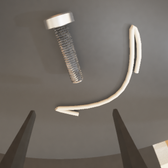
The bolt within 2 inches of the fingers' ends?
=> nope
